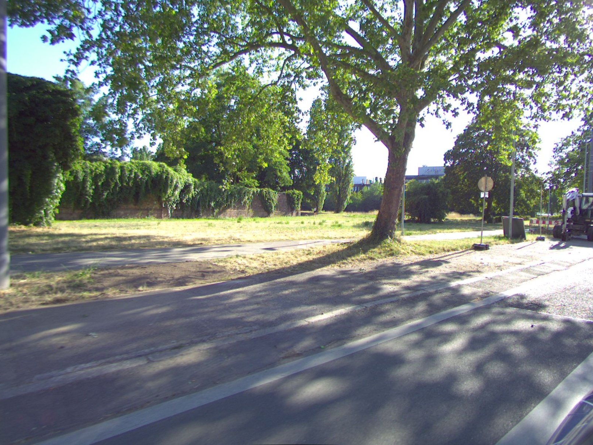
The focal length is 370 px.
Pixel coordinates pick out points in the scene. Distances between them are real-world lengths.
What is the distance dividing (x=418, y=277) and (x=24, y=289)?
7.60 metres

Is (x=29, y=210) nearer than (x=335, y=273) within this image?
No

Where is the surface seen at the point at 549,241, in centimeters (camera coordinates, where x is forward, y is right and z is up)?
(1926, 1324, -98)

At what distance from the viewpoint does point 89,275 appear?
6.91 metres

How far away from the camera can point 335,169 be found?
231 ft

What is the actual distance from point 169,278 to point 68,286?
1.67 metres

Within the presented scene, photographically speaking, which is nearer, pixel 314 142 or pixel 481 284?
pixel 481 284

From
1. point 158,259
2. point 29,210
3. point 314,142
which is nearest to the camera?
point 158,259

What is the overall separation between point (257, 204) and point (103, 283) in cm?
3888

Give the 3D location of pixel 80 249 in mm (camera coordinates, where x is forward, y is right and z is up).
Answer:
(10227, -6007, -710)

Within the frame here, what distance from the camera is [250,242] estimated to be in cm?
1315

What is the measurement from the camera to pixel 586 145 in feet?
139

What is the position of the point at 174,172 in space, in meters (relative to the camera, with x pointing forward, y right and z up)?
(32.10, -10.68, 4.15)

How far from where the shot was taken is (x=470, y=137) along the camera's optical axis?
5030cm

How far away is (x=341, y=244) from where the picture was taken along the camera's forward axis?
40.0 ft

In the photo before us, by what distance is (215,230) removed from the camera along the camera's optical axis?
18100mm

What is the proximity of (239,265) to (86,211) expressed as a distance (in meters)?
22.8

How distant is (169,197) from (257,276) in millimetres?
26015

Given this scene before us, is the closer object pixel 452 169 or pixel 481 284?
pixel 481 284

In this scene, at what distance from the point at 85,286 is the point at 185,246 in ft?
17.8

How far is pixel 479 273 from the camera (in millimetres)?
9336

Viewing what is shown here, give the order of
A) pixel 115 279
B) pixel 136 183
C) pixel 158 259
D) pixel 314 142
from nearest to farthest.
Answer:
pixel 115 279 → pixel 158 259 → pixel 314 142 → pixel 136 183

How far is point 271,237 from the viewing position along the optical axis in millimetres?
15116
